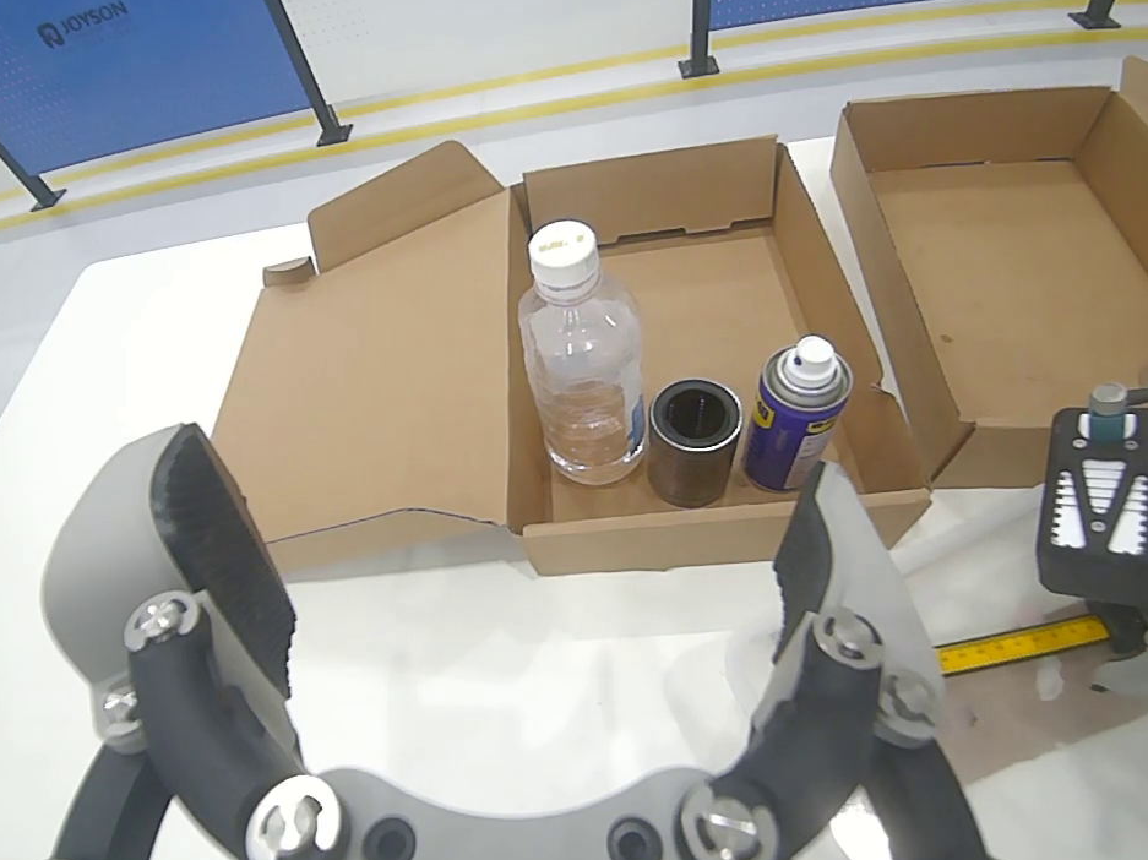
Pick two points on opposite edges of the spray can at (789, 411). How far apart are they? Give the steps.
Physical span ≈ 4.2 cm
Endpoints: (754, 400), (835, 427)
Span in the image = √((835 - 754)² + (427 - 400)²) = 85 px
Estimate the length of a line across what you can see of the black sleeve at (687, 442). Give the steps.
Physical span ≈ 4.7 cm
Endpoints: (649, 440), (737, 446)
Span in the image = √((737 - 649)² + (446 - 440)²) = 88 px
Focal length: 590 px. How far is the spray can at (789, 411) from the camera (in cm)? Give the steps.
Distance from the camera = focal length · physical span / span in the image = 590 · 4.2 / 85 = 29.2 cm
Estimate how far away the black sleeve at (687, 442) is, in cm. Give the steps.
Distance from the camera = focal length · physical span / span in the image = 590 · 4.7 / 88 = 31.5 cm
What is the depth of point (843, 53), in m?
2.025
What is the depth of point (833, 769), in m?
0.068
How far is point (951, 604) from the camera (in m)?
0.313
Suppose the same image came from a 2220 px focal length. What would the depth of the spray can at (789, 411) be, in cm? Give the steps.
Distance from the camera = focal length · physical span / span in the image = 2220 · 4.2 / 85 = 109.7 cm
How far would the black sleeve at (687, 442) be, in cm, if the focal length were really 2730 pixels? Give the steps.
Distance from the camera = focal length · physical span / span in the image = 2730 · 4.7 / 88 = 145.8 cm
